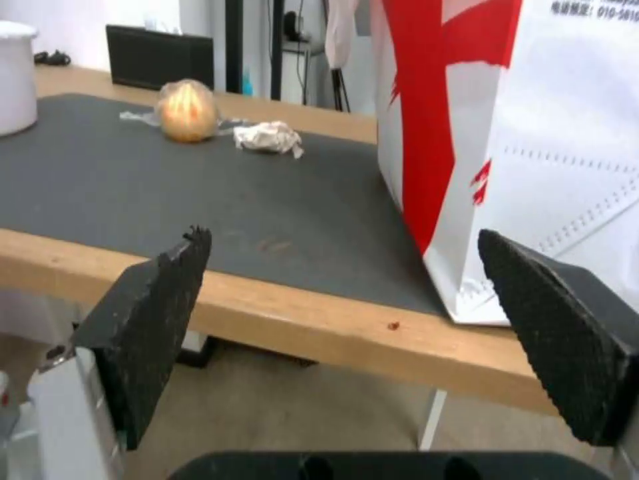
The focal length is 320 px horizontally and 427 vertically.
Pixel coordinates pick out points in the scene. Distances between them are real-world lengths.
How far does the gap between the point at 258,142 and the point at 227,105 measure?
322 millimetres

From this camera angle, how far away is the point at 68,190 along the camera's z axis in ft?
1.055

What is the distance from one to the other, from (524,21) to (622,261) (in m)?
0.138

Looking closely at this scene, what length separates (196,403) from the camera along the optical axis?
3.707ft

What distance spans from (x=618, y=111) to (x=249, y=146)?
40.2 cm

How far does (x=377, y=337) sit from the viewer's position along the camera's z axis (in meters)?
0.213

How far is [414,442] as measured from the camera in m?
1.117

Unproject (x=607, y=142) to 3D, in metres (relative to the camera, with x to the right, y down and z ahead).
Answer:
(0.167, -0.042, 0.188)

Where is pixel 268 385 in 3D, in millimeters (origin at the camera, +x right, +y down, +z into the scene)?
(-195, 412, 1217)

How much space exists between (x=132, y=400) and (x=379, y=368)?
0.539ft

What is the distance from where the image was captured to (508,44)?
17.5 cm

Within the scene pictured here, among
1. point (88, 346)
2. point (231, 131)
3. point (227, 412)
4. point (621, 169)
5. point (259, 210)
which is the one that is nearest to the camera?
point (88, 346)

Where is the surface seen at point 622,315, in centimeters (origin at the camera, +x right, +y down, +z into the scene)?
(7.2, 1.4, 7.8)

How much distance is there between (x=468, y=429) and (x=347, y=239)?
3.698ft

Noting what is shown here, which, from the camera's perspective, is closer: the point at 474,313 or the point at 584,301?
the point at 584,301

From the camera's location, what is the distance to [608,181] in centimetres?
19.5

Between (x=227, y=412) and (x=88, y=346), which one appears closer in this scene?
(x=88, y=346)

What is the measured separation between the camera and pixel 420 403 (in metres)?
1.242

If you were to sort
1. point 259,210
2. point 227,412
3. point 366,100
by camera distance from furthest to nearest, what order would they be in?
point 366,100 > point 227,412 > point 259,210

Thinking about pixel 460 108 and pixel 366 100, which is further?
pixel 366 100

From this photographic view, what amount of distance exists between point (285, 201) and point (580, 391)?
0.304m

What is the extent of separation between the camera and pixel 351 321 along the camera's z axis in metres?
0.222

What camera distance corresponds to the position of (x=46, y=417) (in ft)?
0.198
